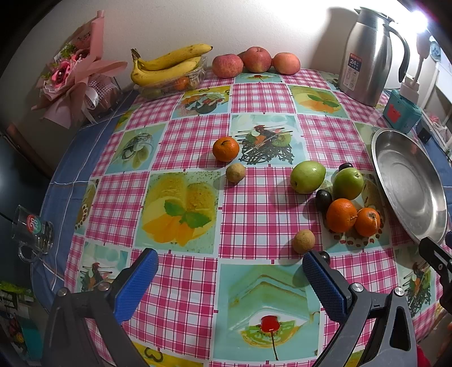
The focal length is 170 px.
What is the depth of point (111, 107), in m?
0.395
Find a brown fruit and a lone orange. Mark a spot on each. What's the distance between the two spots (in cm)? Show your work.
Brown fruit: at (303, 241), depth ≈ 16.4 cm
Lone orange: at (226, 148), depth ≈ 22.4 cm
Offset in the image plane ≈ 13.7 cm
Depth offset = 22.4 − 16.4 = 6.0 cm
Distance = √(offset in the image plane² + depth offset²) = √(13.7² + 6.0²) = 15.0 cm
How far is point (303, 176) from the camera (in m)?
0.184
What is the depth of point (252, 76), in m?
0.364
